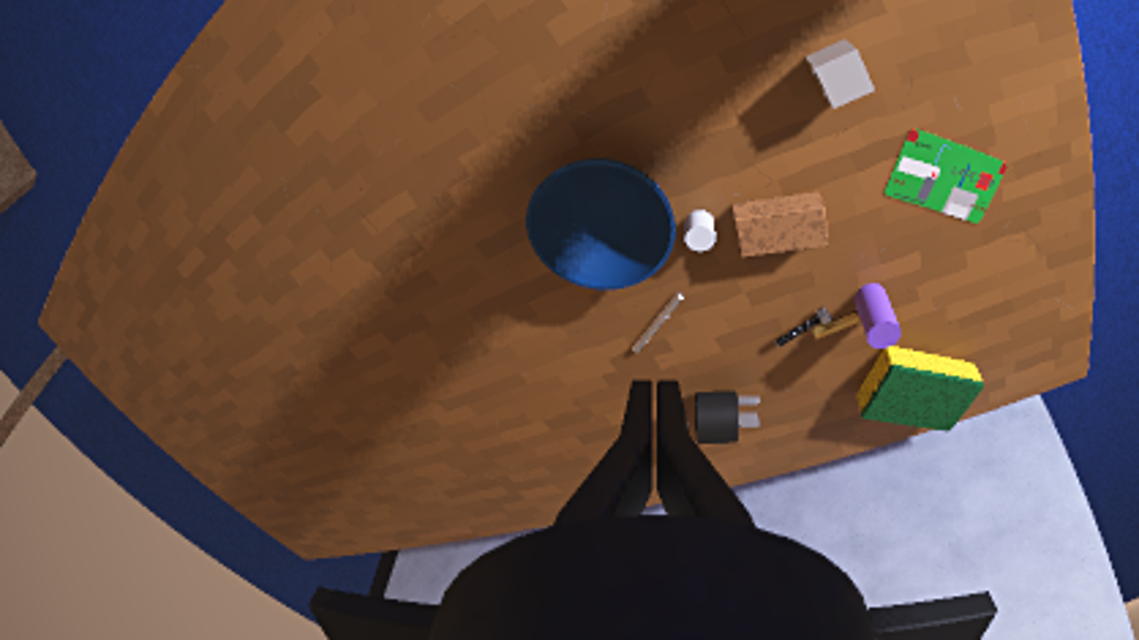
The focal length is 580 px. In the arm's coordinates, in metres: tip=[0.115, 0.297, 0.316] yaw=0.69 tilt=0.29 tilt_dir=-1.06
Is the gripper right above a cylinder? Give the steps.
Cylinder: at (878, 317)
Where the gripper would land: (673, 117)
Offset right in the image ≈ 0.153 m
Offset up in the image ≈ -0.127 m
Image right, in the arm's axes = (cos(yaw), sin(yaw)) = (cos(0.69), sin(0.69)) = (0.771, 0.637)
Image up, in the arm's axes = (-sin(yaw), cos(yaw)) = (-0.637, 0.771)
Move = offset right · image right + offset up · image up = 0.153 · (0.771, 0.637) + (-0.127) · (-0.637, 0.771) = (0.199, 0.000) m
New position = tip + move = (0.115, 0.297) + (0.199, 0.000) = (0.314, 0.297) m
Length of the move = √(0.199² + 0.000²) = 0.199 m
Lined up (within 0.02 m)? 0.199 ≥ 0.02, so no
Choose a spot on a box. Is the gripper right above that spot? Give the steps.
Box: at (780, 224)
Where the gripper would land: (673, 117)
Offset right in the image ≈ 0.073 m
Offset up in the image ≈ -0.064 m
Image right, in the arm's axes = (cos(yaw), sin(yaw)) = (cos(0.69), sin(0.69)) = (0.771, 0.637)
Image up, in the arm's axes = (-sin(yaw), cos(yaw)) = (-0.637, 0.771)
Move = offset right · image right + offset up · image up = 0.073 · (0.771, 0.637) + (-0.064) · (-0.637, 0.771) = (0.097, -0.003) m
New position = tip + move = (0.115, 0.297) + (0.097, -0.003) = (0.212, 0.294) m
Length of the move = √(0.097² + (-0.003)²) = 0.097 m
Lined up (within 0.02 m)? 0.097 ≥ 0.02, so no
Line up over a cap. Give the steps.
Cap: at (698, 230)
Where the gripper would land: (673, 117)
Offset right in the image ≈ 0.018 m
Offset up in the image ≈ -0.072 m
Image right, in the arm's axes = (cos(yaw), sin(yaw)) = (cos(0.69), sin(0.69)) = (0.771, 0.637)
Image up, in the arm's axes = (-sin(yaw), cos(yaw)) = (-0.637, 0.771)
Move = offset right · image right + offset up · image up = 0.018 · (0.771, 0.637) + (-0.072) · (-0.637, 0.771) = (0.060, -0.044) m
New position = tip + move = (0.115, 0.297) + (0.060, -0.044) = (0.175, 0.253) m
Length of the move = √(0.060² + (-0.044)²) = 0.074 m
Lined up already (within 0.02 m)? 0.074 ≥ 0.02, so no
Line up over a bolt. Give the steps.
Bolt: at (807, 325)
Where the gripper would land: (673, 117)
Offset right in the image ≈ 0.110 m
Offset up in the image ≈ -0.163 m
Image right, in the arm's axes = (cos(yaw), sin(yaw)) = (cos(0.69), sin(0.69)) = (0.771, 0.637)
Image up, in the arm's axes = (-sin(yaw), cos(yaw)) = (-0.637, 0.771)
Move = offset right · image right + offset up · image up = 0.110 · (0.771, 0.637) + (-0.163) · (-0.637, 0.771) = (0.189, -0.056) m
New position = tip + move = (0.115, 0.297) + (0.189, -0.056) = (0.304, 0.241) m
Length of the move = √(0.189² + (-0.056)²) = 0.197 m
Lined up already (within 0.02 m)? 0.197 ≥ 0.02, so no
